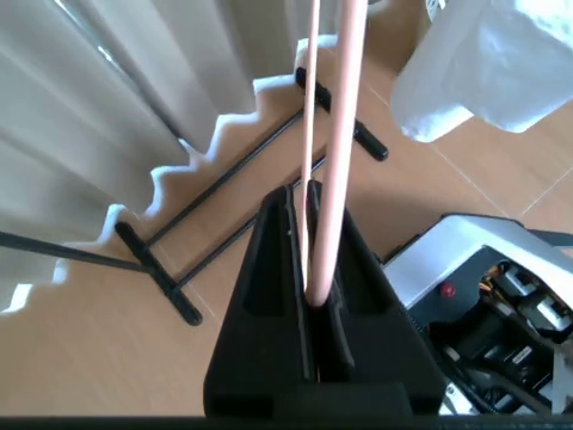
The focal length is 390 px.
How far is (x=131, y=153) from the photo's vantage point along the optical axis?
1006 mm

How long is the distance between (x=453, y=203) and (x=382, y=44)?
0.566 meters

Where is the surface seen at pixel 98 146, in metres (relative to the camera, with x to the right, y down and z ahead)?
(-0.432, -0.157, 0.872)

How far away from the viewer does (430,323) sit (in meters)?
0.861

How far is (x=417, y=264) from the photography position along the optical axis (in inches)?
33.78

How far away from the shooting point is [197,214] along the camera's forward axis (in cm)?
120.2

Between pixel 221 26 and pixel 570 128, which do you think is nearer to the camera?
pixel 221 26

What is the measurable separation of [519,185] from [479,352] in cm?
54.6

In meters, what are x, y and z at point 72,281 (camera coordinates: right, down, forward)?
(-0.689, 0.213, 1.214)

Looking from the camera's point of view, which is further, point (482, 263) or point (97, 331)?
point (97, 331)

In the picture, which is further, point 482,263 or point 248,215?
point 248,215

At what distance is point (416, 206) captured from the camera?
3.737 feet

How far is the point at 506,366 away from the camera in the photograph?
0.803 metres

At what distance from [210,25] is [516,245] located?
0.813m

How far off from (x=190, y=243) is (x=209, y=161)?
265 millimetres

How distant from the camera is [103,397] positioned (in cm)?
111.9

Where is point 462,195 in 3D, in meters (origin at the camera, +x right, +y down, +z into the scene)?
(0.502, -0.056, 1.133)

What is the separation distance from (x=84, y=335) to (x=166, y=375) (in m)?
0.298

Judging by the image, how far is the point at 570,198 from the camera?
1102 millimetres

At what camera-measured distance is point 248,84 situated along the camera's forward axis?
1082mm

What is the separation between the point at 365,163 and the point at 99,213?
811 mm
